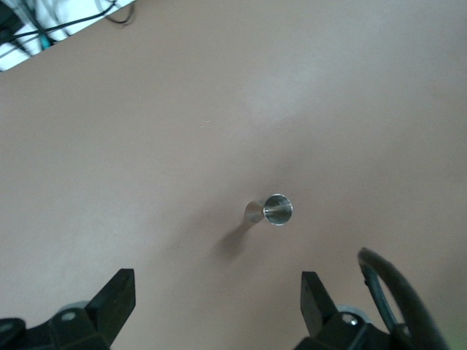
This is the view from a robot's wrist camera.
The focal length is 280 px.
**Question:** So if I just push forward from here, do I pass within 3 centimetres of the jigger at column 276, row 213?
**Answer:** no

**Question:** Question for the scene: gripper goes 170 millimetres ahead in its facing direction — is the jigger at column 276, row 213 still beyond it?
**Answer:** yes

